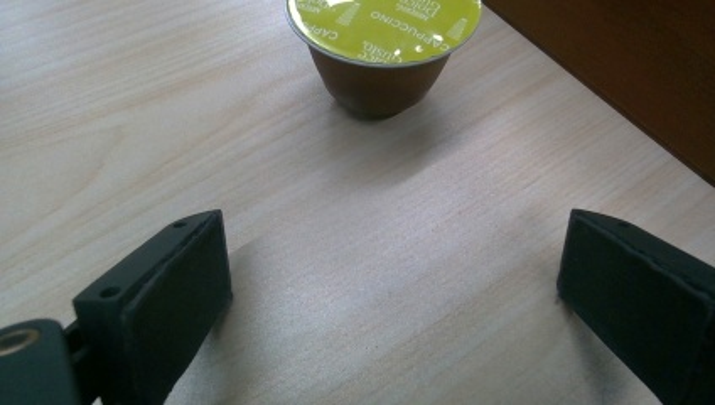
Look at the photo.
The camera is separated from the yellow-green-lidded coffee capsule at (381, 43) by 0.099m.
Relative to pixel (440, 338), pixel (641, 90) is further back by 0.023m.
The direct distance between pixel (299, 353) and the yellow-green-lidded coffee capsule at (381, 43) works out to 0.086m.
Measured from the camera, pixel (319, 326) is 0.100m away.
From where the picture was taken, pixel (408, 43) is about 0.099m away.
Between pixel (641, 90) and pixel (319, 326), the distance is 0.129m.
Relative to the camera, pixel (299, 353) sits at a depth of 0.097m.
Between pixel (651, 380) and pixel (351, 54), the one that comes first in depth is pixel (651, 380).
